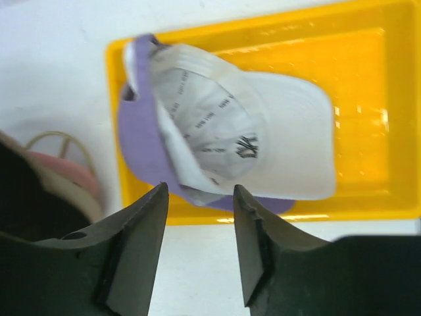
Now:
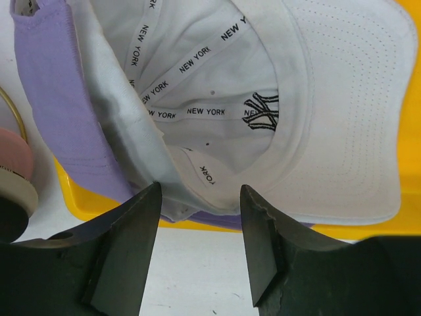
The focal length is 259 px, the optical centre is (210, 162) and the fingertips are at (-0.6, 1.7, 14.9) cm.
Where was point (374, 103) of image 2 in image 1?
[313, 136]
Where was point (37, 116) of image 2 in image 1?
[127, 147]
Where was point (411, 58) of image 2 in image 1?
[329, 111]
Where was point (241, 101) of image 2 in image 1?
[234, 142]
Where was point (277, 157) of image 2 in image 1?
[259, 170]
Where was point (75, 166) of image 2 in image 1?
[147, 172]
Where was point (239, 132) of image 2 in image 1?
[234, 161]
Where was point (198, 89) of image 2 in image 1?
[208, 137]
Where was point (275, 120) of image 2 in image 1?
[256, 151]
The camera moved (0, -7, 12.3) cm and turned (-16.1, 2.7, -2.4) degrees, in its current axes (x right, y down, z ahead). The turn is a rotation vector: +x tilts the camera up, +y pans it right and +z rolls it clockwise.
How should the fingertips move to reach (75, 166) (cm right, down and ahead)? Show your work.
Match in image 1: (147, 172)
Lens distortion: small
Without the rotation = (147, 172) rotated by (16.1, -2.7, 2.4) degrees = (133, 95)
Shift in y = 95 - 166 = -71 px
Pixels from centre = 95 - 162 = -67 px
Depth = (focal length * move down - pixels from centre * move ahead) / shift = (259 * (-7) - (-67) * 12.3) / (-71) = (-1813 - (-824.1)) / (-71) = -988.9 / (-71) = 13.9 cm
Right of the camera ≈ -7.4 cm
Down from the camera ≈ 0.2 cm
From the fingertips = (right, down, depth) - fingertips = (-7.4, 0.2, 13.9) - (-0.6, 1.7, 14.9) = (-6.8, -1.5, -1.0) cm
Between the fingers? no
